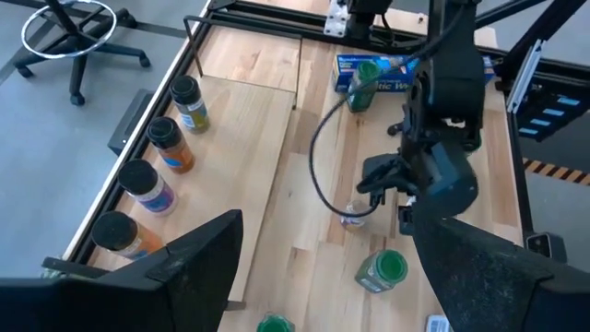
1. Counting pixel rows from the top of the image, which of the black cap seen at column 113, row 234 or the jar seen at column 164, row 134 has the lower row index?
the jar
2. From the camera's perspective, if the gripper moves sideways to knock the black cap seen at column 113, row 234 aside, is the gripper side farthest from the black cap seen at column 113, row 234 its right or left?
right
3. Sorting detections by x ascending, would the jar seen at column 164, row 134 come before or after an object sitting exactly at the image centre?
before
